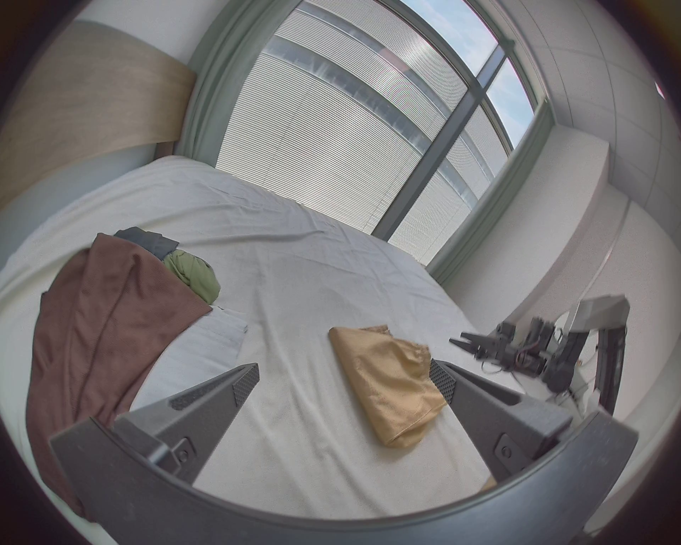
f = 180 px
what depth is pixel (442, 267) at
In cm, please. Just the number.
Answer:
180.3
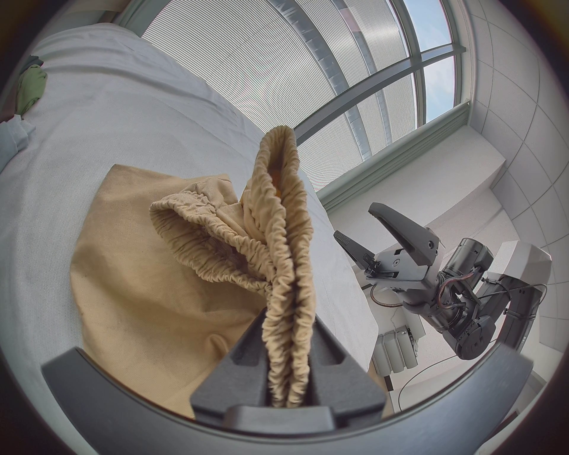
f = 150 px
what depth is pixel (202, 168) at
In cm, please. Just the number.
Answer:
27.2
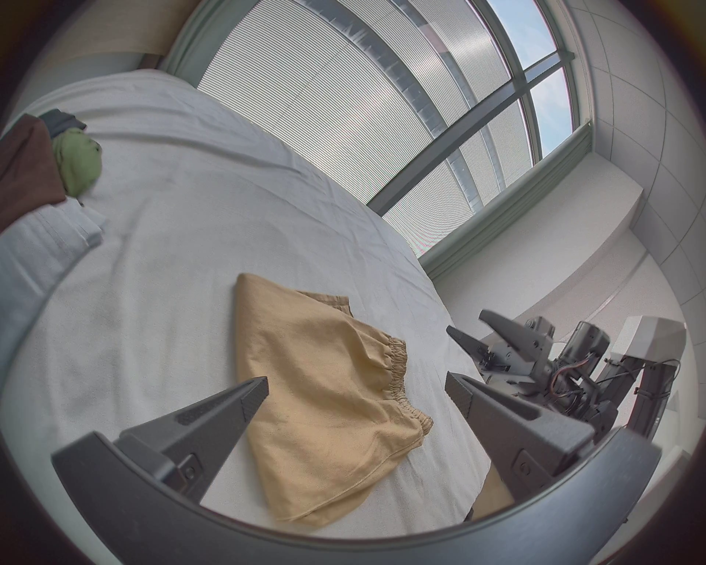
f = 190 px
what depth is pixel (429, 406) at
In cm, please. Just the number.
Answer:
33.8
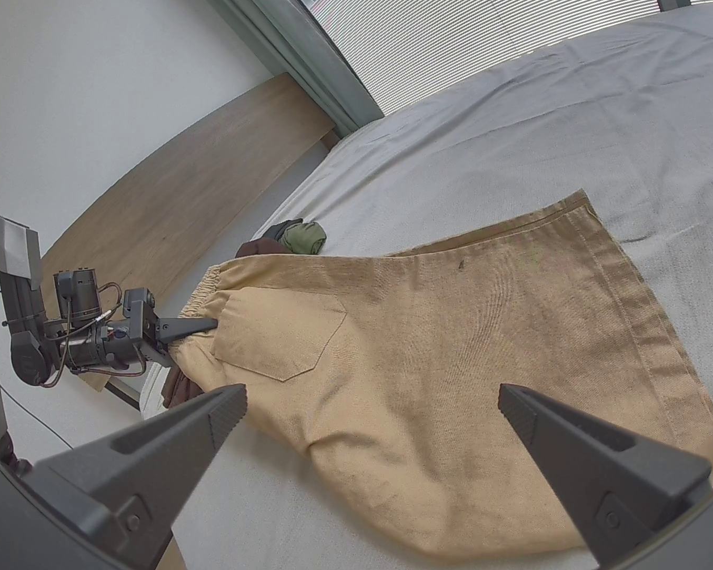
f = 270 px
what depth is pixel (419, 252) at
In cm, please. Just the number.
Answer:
30.6
